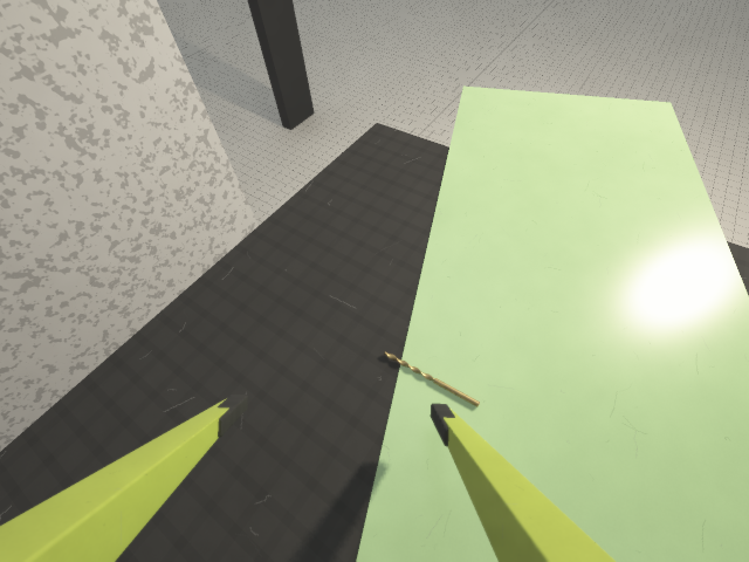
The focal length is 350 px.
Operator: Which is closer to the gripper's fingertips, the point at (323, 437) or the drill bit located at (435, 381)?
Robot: point at (323, 437)
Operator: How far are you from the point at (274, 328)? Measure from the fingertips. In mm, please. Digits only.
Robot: 82
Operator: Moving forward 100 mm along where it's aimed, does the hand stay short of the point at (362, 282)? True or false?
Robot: False.
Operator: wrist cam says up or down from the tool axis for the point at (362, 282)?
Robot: up
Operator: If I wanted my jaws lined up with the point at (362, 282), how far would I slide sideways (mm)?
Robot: right 10
